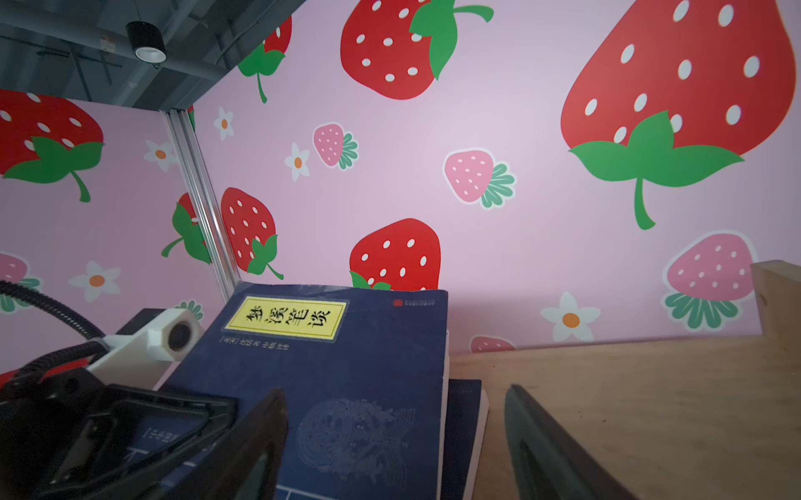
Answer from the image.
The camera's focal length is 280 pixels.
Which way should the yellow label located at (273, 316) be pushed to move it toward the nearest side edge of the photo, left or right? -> left
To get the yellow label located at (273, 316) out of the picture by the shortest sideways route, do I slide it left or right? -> left
